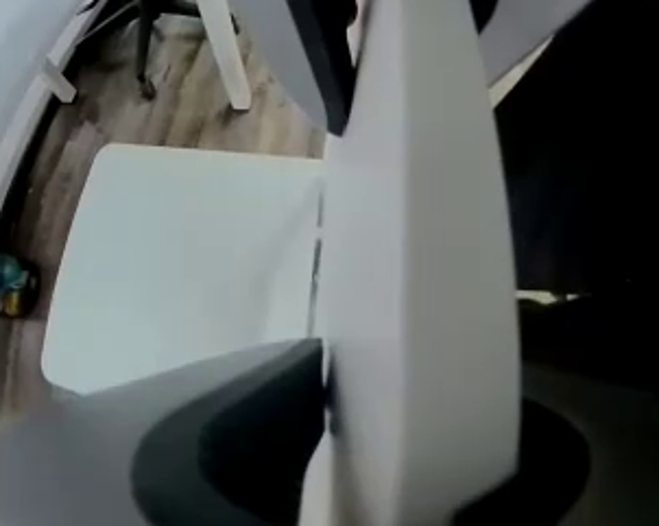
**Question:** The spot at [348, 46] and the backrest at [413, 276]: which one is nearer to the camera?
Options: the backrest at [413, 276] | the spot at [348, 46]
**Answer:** the backrest at [413, 276]

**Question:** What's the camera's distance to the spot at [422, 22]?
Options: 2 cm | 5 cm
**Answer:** 5 cm

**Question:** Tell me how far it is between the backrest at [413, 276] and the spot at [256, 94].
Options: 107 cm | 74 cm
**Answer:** 107 cm

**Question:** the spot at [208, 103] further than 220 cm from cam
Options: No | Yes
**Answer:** No

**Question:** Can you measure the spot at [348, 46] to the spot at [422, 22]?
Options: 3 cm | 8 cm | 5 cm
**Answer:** 5 cm

